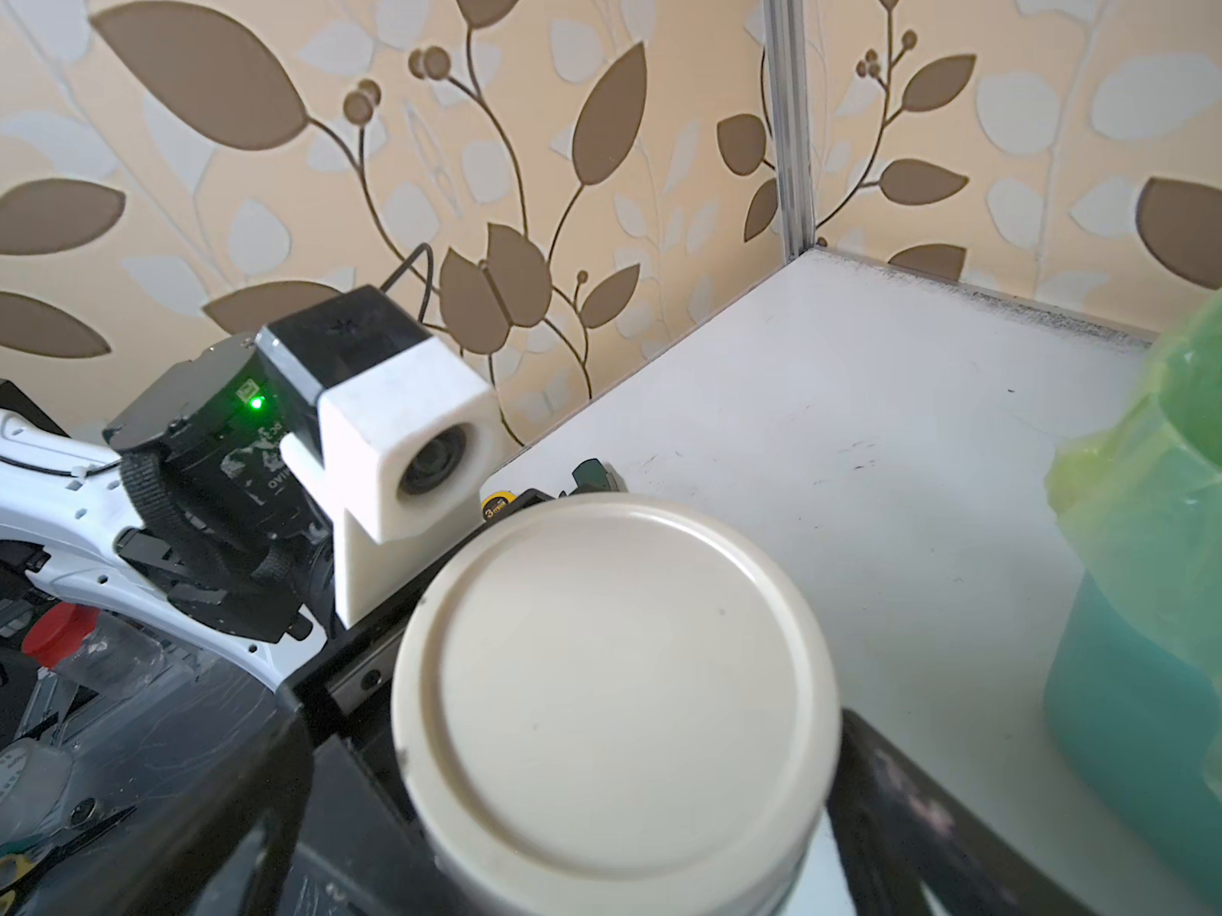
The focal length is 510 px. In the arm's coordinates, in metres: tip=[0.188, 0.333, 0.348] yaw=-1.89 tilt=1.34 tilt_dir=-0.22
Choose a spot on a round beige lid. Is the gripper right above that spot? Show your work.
Round beige lid: at (617, 704)
Going straight down, the gripper lands at: (567, 750)
Error right in the image ≈ 0.010 m
Error up in the image ≈ 0.008 m
Image right, in the arm's axes = (cos(yaw), sin(yaw)) = (cos(-1.89), sin(-1.89)) = (-0.314, -0.949)
Image up, in the arm's axes = (-sin(yaw), cos(yaw)) = (0.949, -0.314)
Move = error right * image right + error up * image up = 0.010 * (-0.314, -0.949) + 0.008 * (0.949, -0.314) = (0.004, -0.012) m
Goal = tip + move = (0.188, 0.333) + (0.004, -0.012) = (0.192, 0.321) m
Length of the move = sqrt(0.004^2 + (-0.012)^2) = 0.013 m
Lined up (within 0.02 m)? 0.013 < 0.02, so yes
